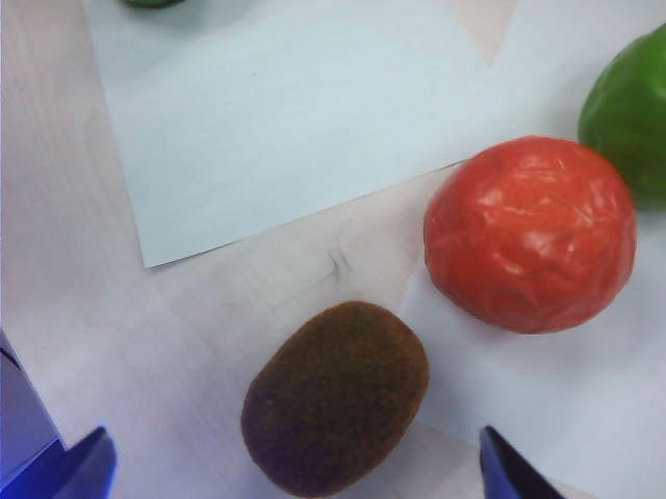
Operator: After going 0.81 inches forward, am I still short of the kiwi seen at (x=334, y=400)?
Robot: yes
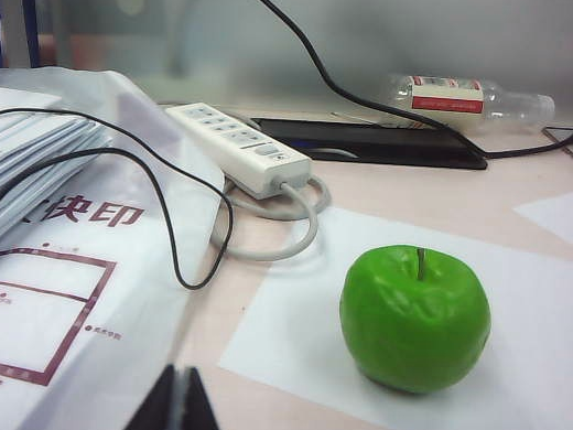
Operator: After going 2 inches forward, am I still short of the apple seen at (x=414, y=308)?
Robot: yes
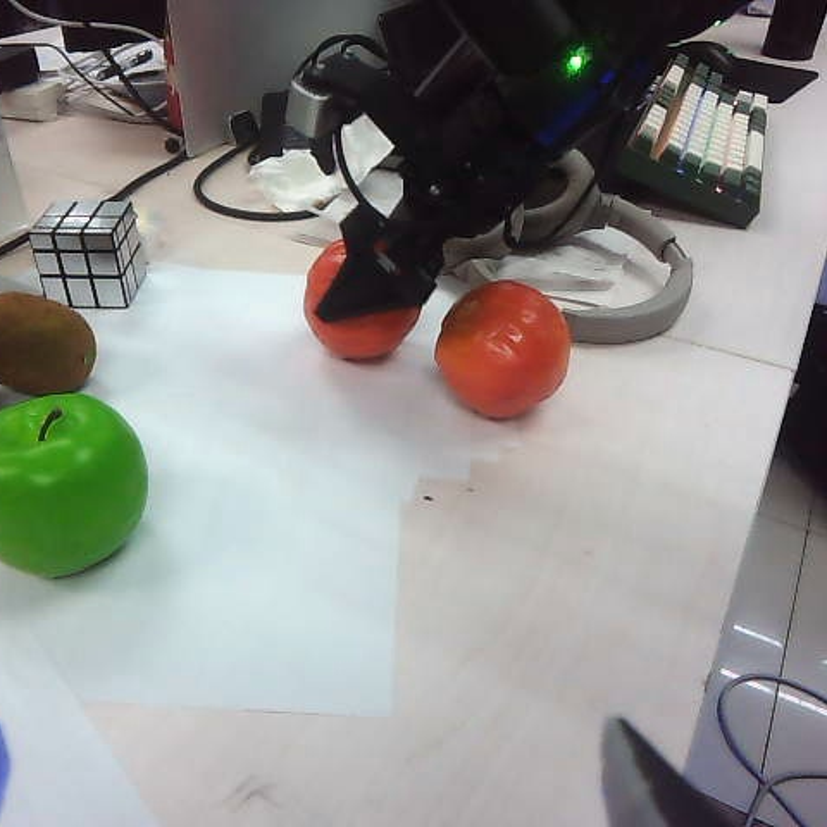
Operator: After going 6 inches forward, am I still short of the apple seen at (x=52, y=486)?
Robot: yes
